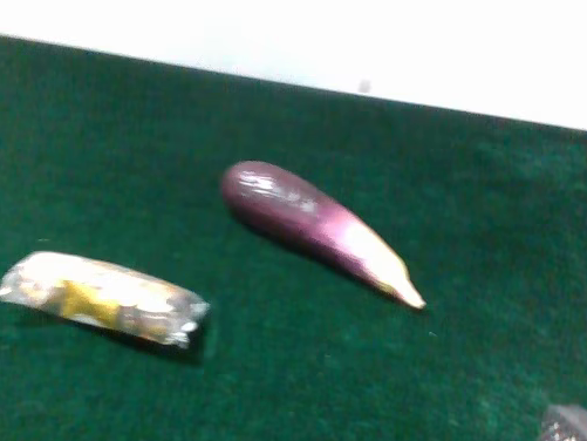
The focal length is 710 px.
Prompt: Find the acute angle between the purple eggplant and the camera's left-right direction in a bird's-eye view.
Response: approximately 31 degrees

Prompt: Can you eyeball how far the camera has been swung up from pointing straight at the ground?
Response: approximately 47 degrees

